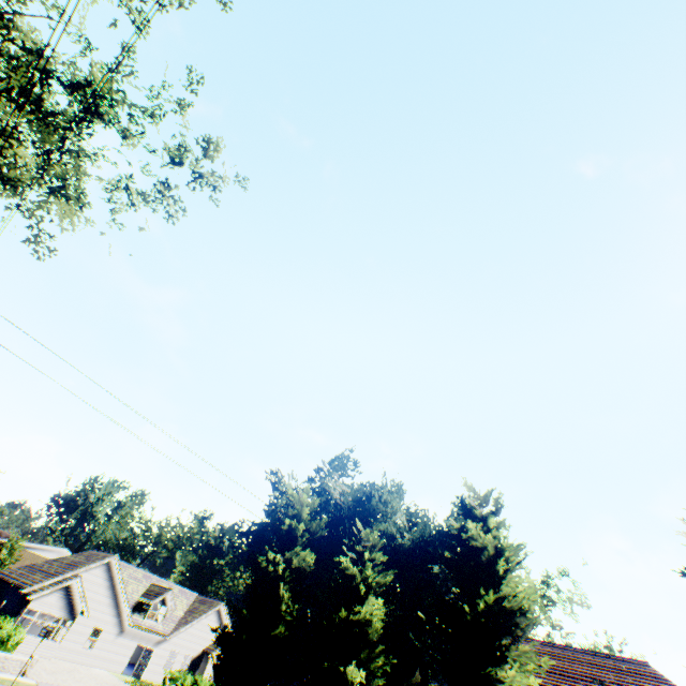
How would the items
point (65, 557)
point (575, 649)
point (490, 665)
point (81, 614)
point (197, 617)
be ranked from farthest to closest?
point (197, 617) → point (65, 557) → point (81, 614) → point (575, 649) → point (490, 665)

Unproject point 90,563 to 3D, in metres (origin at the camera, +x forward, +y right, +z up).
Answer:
(32.16, -23.66, -20.65)

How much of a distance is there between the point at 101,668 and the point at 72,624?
228 inches

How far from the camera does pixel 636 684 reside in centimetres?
1183

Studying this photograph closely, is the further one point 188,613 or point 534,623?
point 188,613

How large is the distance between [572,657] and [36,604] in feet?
125

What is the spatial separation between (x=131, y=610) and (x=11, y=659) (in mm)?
15049

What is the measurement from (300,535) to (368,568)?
160 inches

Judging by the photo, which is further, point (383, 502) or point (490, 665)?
point (383, 502)

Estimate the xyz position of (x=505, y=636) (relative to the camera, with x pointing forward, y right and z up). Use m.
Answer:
(9.88, 4.68, -8.45)

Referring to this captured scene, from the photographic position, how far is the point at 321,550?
57.1 ft

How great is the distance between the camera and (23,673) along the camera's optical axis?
2062 centimetres

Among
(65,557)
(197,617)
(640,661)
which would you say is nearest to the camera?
(640,661)

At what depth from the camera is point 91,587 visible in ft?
105

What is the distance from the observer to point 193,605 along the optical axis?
41469mm

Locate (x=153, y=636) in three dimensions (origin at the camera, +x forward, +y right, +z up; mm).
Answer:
(34938, -19270, -29861)

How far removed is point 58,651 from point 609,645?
64.2 metres

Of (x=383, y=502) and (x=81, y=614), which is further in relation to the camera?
(x=81, y=614)

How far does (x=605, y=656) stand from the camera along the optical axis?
1322cm

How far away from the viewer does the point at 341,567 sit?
12.5m

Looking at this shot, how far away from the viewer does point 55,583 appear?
29.2 m

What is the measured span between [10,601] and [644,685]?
140 feet

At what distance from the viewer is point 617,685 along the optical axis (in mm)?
11898
